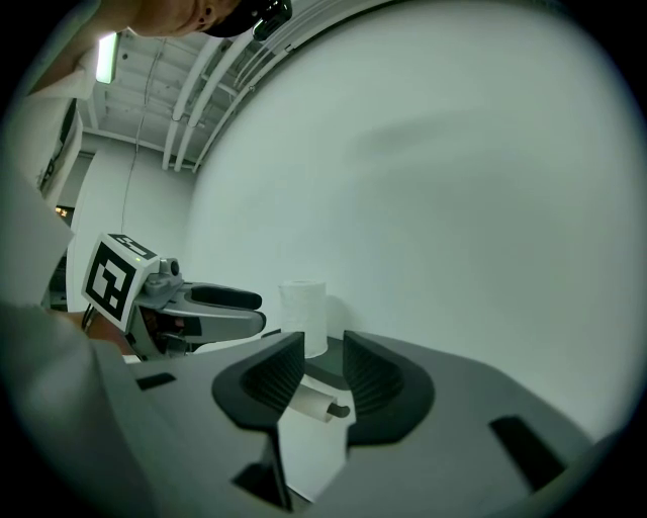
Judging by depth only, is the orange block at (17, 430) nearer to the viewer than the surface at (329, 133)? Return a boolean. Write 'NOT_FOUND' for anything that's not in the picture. NOT_FOUND
Where in the image do you see any roll, and how far from the camera (in centimetres)? Write 'NOT_FOUND' for anything that's not in the picture. (303, 314), 19.1 centimeters
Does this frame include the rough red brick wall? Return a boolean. False
